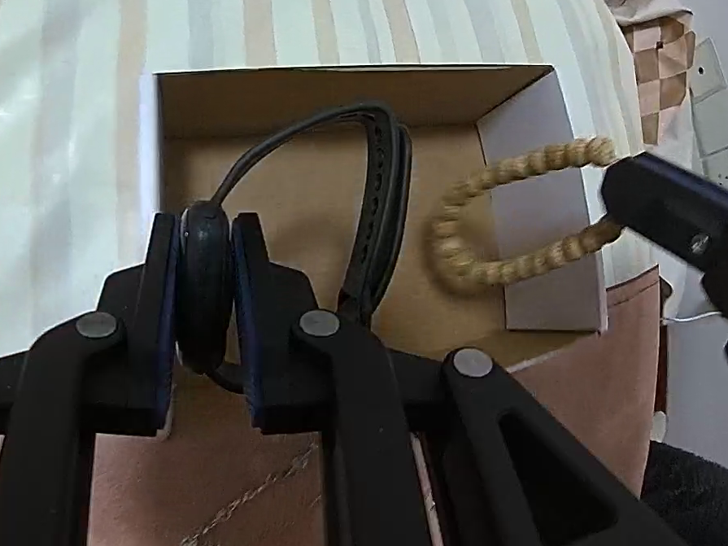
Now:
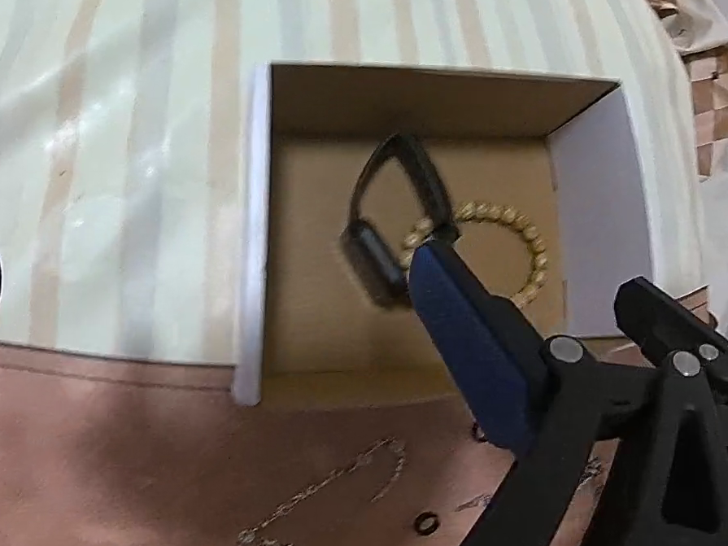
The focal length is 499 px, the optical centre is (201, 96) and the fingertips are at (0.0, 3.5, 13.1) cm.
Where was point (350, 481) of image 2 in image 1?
[287, 485]
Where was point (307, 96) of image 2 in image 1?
[201, 102]
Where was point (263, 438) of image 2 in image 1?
[196, 445]
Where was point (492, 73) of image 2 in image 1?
[411, 67]
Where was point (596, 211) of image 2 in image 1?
[531, 200]
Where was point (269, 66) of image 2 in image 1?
[156, 76]
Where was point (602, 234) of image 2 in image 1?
[537, 223]
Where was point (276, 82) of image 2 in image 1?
[164, 91]
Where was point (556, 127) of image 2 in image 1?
[486, 113]
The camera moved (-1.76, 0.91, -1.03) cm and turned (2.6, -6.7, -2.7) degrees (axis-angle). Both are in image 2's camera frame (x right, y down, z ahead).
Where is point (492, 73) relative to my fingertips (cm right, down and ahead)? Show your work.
In image 1: (411, 67)
Lens distortion: too large to triangulate
Depth by eye: about 17.4 cm
Right of the camera: about 11.5 cm
Down from the camera: about -0.9 cm
From the fingertips = (right, down, depth) - fingertips = (11.5, -0.9, 17.4) - (0.0, 3.5, 13.1) = (11.5, -4.4, 4.3) cm
Would the fingertips close on that exact spot? no
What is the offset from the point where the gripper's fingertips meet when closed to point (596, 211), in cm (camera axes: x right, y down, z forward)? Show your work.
In image 1: (531, 200)
Lens distortion: too large to triangulate
Depth by eye: about 18.1 cm
Right of the camera: about 19.1 cm
Down from the camera: about 5.5 cm
From the fingertips = (right, down, depth) - fingertips = (19.1, 5.5, 18.1) - (0.0, 3.5, 13.1) = (19.1, 2.0, 5.0) cm
Would the fingertips close on that exact spot? no
